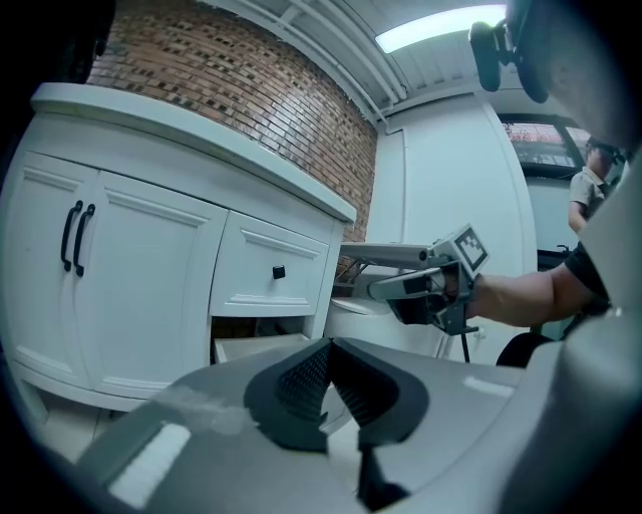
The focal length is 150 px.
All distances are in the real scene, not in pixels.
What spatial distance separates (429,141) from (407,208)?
2.565ft

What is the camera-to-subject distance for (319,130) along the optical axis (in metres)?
0.932

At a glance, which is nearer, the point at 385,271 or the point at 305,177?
the point at 305,177

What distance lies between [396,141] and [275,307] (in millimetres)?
1909

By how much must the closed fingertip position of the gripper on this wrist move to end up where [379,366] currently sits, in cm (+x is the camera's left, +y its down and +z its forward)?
(-2.0, 0.0, -4.7)

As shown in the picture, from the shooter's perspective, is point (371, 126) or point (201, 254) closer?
point (201, 254)

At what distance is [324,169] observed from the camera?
0.993 meters

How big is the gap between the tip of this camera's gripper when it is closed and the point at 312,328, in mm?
372

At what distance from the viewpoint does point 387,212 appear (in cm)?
125.0

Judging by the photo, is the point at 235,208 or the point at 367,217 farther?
the point at 367,217

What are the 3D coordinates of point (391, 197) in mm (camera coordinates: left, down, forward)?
(-619, -557, 1248)

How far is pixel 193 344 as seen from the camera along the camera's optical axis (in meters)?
0.237

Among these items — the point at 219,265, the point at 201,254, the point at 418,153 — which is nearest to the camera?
the point at 201,254

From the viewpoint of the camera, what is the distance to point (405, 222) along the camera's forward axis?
111.7 cm

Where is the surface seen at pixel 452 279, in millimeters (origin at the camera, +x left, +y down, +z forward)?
(-186, 30, 177)

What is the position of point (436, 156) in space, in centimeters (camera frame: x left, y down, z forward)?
(-100.6, -91.1, 100.2)

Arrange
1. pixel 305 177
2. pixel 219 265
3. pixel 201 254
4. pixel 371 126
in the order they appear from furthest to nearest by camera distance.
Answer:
pixel 371 126, pixel 305 177, pixel 219 265, pixel 201 254

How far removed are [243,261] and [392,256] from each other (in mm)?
625

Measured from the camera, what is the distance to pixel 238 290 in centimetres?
30.4

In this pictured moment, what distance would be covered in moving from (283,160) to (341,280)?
0.895 meters

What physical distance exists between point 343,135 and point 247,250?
1363mm

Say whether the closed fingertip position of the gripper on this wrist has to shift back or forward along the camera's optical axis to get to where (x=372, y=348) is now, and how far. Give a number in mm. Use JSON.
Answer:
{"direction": "back", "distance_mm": 25}

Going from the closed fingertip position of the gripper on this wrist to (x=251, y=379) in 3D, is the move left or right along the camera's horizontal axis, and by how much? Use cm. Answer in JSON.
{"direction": "left", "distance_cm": 3.7}

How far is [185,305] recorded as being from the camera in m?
0.229

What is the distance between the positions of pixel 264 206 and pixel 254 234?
0.070 m

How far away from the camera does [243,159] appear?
24.8 centimetres

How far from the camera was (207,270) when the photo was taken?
0.257 metres
